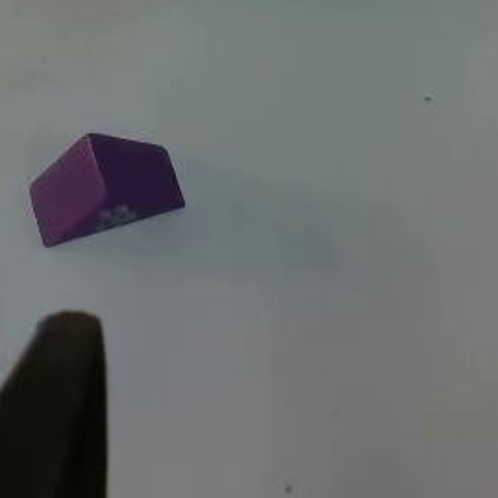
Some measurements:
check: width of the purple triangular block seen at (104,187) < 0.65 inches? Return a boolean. false
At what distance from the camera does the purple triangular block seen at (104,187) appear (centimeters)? 42 centimeters, roughly.
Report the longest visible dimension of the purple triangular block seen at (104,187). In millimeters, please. It measures roughly 58 millimeters.
